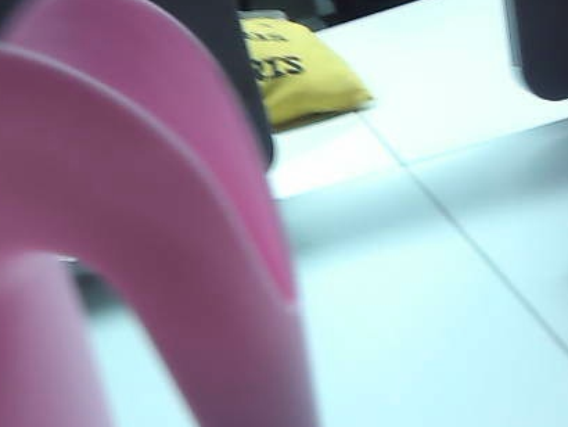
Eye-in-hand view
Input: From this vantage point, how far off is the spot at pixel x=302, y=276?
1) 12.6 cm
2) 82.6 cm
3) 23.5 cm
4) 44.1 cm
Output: 4
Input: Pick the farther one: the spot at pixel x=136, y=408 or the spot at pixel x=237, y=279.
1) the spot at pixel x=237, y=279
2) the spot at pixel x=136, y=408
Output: 2
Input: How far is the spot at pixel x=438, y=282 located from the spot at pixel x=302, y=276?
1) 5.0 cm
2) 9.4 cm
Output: 2
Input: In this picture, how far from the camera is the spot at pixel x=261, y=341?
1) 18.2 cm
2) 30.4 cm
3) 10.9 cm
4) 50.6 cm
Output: 3
